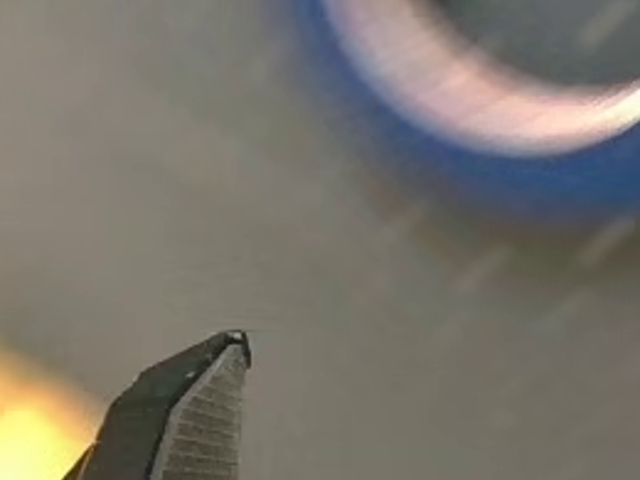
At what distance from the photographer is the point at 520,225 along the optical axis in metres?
0.288

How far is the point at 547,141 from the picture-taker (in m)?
0.271

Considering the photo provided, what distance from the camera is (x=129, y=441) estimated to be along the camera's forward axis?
0.101m

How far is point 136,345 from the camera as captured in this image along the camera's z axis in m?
0.363
